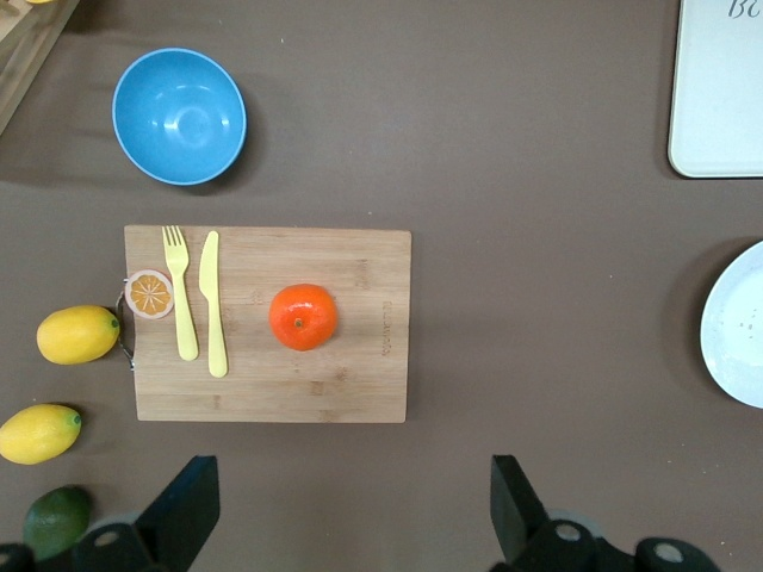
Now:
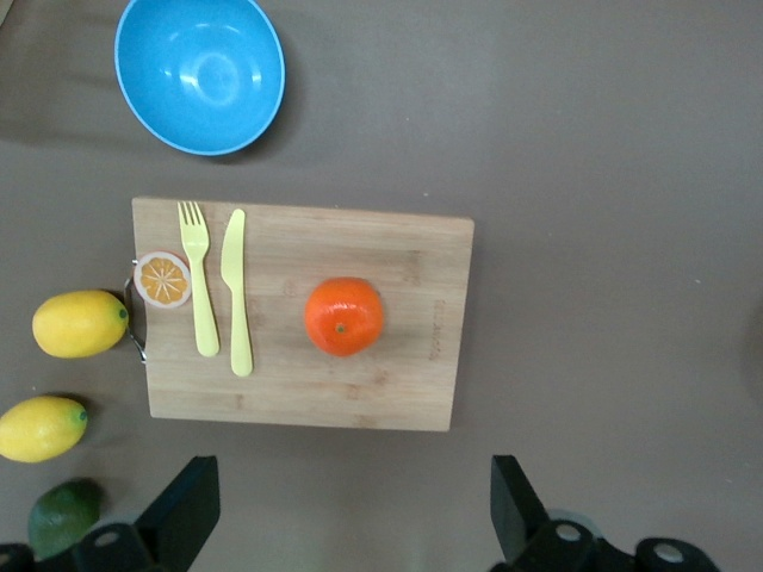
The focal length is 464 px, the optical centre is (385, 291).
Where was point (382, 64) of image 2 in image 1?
[327, 110]
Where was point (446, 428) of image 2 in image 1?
[402, 419]
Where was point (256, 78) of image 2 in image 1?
[225, 122]
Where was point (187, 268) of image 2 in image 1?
[170, 283]
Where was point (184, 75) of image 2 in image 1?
[167, 125]
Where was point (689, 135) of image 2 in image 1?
[584, 154]
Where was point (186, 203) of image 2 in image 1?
[169, 227]
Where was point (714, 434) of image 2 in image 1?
[648, 416]
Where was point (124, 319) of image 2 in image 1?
[116, 329]
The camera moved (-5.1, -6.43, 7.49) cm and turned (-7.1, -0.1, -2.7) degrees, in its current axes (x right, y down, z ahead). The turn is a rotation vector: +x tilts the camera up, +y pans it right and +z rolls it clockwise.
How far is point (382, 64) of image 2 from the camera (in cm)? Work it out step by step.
Match in image 1: (327, 110)
Lens distortion: small
Corrected for the turn = (327, 110) rotated by (7.1, 0.1, 2.7) degrees = (335, 37)
Parallax in x = 335 - 382 = -47 px
Pixels from centre = 335 - 385 = -50 px
Depth = (focal length × move right - pixels from centre × move ahead) / parallax = (464 × (-5.1) - (-50) × 7.49) / (-47) = (-2366.4 - (-374.5)) / (-47) = -1991.9 / (-47) = 42.4 cm
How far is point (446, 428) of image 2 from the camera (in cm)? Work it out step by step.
Match in image 1: (402, 419)
Lens distortion: small
Corrected for the turn = (402, 419) rotated by (7.1, 0.1, 2.7) degrees = (398, 360)
Parallax in y = 360 - 428 = -68 px
Pixels from centre = 360 - 291 = 69 px
Depth = (focal length × move down - pixels from centre × move ahead) / parallax = (464 × (-6.43) - 69 × 7.49) / (-68) = (-2983.52 - 516.81) / (-68) = -3500.33 / (-68) = 51.5 cm
